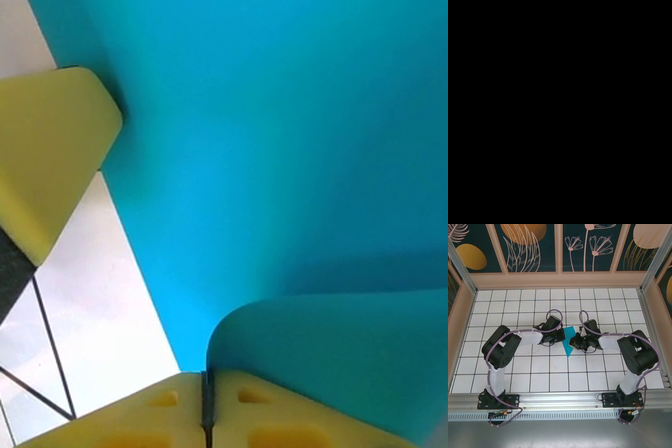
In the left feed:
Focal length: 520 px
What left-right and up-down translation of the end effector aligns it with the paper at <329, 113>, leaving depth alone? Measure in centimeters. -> 1.7 to the right, 5.1 up
